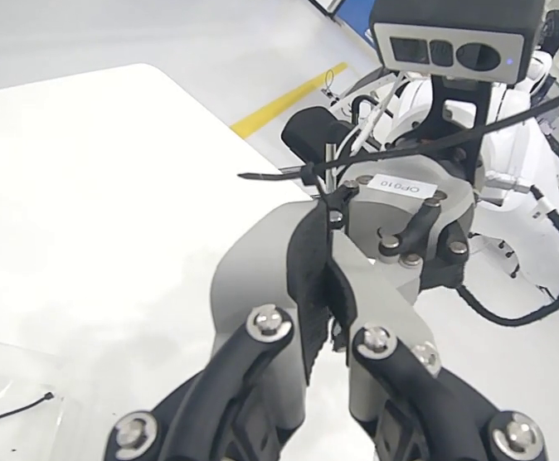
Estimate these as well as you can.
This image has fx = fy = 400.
I'd like the distance from the camera to the surface at (457, 197). I need it in centimeters. 19.2
I'd like the distance from the camera to the surface at (98, 448). I need it in centimeters. 30.2
I'd like the distance from the camera to the surface at (47, 177). I need it in centimeters. 43.7
